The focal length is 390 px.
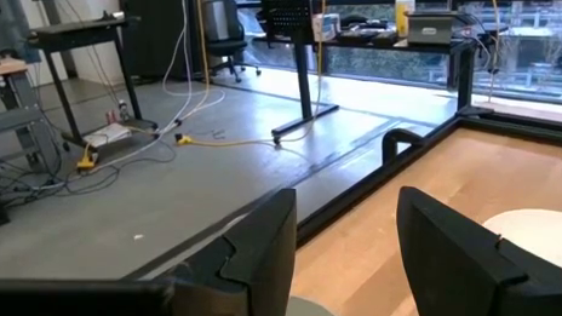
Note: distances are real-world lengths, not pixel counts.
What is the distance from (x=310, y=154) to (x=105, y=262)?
1.368 meters

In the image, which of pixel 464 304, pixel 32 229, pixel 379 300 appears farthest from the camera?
pixel 32 229

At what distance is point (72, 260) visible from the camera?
1923 mm

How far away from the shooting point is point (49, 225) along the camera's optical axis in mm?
2228

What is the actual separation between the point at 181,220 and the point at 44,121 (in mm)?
1374

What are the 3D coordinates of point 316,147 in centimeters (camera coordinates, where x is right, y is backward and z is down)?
(25.6, -275.9, -7.8)

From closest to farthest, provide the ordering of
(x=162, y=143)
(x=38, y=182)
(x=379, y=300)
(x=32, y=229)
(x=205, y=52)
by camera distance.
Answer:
1. (x=379, y=300)
2. (x=32, y=229)
3. (x=38, y=182)
4. (x=162, y=143)
5. (x=205, y=52)

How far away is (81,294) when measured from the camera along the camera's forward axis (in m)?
0.038

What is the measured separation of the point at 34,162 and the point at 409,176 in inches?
117.38

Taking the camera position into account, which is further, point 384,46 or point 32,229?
point 32,229

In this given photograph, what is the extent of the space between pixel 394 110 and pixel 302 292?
2.959m

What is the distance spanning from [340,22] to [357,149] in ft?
2.822

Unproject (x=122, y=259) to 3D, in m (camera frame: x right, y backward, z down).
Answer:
(-0.724, -1.889, 0.467)

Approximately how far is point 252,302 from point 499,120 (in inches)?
32.39

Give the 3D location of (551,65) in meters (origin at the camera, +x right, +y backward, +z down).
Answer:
(2.056, -2.767, -0.697)

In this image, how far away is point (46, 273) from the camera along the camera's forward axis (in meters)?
1.859

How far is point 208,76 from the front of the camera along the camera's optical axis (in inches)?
174.55

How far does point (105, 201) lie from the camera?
241.2cm

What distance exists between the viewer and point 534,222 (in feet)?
1.135

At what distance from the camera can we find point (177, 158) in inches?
112.52

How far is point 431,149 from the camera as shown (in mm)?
687

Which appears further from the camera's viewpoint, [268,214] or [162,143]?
[162,143]

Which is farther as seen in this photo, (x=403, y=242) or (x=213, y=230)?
(x=213, y=230)
